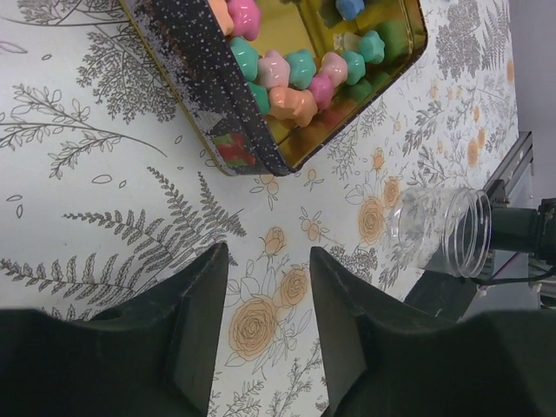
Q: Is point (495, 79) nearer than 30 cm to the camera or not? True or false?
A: false
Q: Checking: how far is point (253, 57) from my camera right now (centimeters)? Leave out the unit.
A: 18.6
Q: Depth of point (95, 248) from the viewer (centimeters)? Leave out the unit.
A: 15.5
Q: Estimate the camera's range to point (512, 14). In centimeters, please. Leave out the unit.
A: 57.4
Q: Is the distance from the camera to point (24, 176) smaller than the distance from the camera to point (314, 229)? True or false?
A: true
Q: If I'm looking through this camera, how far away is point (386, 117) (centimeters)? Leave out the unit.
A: 31.2
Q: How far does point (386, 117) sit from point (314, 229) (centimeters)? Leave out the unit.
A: 13.6
